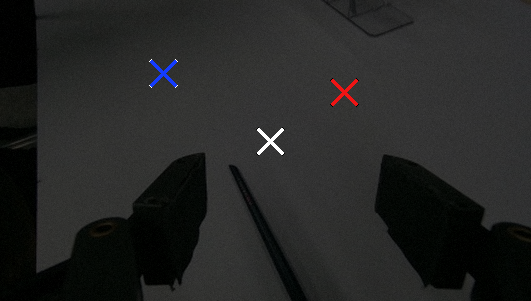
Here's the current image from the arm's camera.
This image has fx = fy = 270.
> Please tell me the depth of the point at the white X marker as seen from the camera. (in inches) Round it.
9 inches
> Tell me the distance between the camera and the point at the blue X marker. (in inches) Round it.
11 inches
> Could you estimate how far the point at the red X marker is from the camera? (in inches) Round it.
9 inches
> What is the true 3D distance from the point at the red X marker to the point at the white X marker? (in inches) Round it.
3 inches
